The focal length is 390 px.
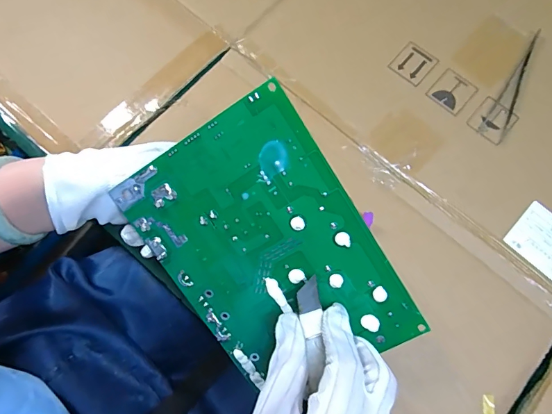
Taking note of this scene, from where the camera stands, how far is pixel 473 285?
13.20 inches

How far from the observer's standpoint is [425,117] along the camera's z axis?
37.6 centimetres

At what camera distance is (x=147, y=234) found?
274 mm

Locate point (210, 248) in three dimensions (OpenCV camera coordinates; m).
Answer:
(-0.046, 0.029, 0.272)

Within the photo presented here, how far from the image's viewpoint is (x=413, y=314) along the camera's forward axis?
0.879 ft

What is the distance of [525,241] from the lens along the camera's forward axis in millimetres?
344

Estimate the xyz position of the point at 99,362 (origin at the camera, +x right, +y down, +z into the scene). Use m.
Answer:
(-0.170, 0.150, 0.378)

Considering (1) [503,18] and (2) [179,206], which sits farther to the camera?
(1) [503,18]

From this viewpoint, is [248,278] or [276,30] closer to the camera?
[248,278]

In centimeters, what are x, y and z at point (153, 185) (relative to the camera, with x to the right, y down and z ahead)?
(-8.2, -1.5, 26.3)

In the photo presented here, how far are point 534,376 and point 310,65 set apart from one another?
0.336m

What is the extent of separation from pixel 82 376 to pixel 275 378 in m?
0.219

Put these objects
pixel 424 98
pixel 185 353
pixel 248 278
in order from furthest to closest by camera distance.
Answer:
pixel 185 353 > pixel 424 98 > pixel 248 278

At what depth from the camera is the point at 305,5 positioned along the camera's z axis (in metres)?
0.407

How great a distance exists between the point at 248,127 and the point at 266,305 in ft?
0.412

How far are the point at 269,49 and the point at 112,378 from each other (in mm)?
357

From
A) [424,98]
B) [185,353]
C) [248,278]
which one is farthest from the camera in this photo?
[185,353]

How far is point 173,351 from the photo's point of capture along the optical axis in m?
0.419

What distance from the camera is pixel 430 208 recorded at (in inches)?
13.91

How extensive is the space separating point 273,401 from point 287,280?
76 mm

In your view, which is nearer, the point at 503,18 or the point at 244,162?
the point at 244,162

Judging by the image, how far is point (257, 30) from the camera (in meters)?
0.400

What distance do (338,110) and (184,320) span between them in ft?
0.862
